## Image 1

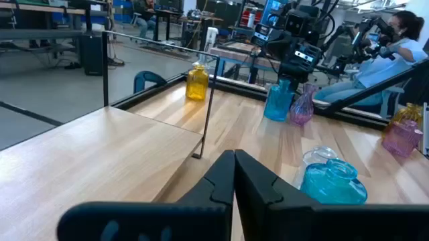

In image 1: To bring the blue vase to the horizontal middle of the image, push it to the left.
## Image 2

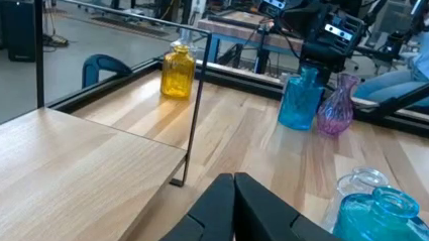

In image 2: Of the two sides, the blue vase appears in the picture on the right.
